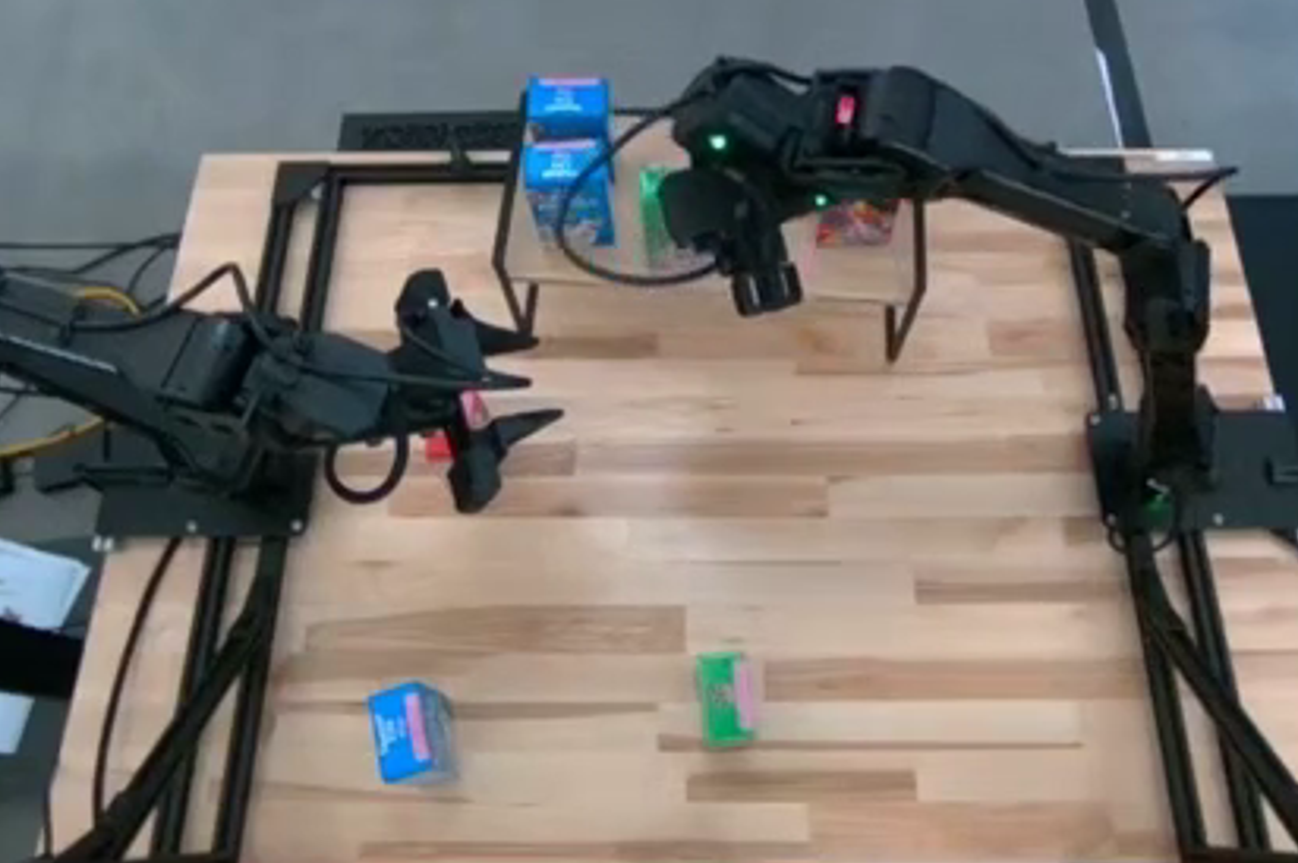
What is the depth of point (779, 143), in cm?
64.4
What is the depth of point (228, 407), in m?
0.659
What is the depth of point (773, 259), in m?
0.773
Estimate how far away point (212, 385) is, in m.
0.652
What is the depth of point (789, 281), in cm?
77.1
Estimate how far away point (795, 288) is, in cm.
77.4
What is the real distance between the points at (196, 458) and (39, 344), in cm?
23.2
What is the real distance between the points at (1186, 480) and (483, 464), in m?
0.637
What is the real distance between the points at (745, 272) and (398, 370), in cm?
26.2
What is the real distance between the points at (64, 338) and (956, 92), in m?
0.603
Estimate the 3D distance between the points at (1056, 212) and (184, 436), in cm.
73.7
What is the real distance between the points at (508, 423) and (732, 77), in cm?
30.7
